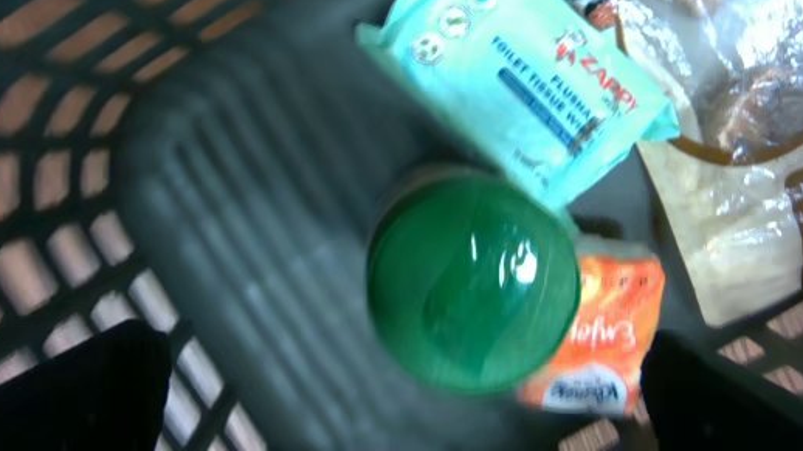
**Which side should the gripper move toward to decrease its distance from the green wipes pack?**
right

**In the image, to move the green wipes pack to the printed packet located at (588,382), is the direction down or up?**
down

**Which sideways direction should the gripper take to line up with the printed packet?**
right

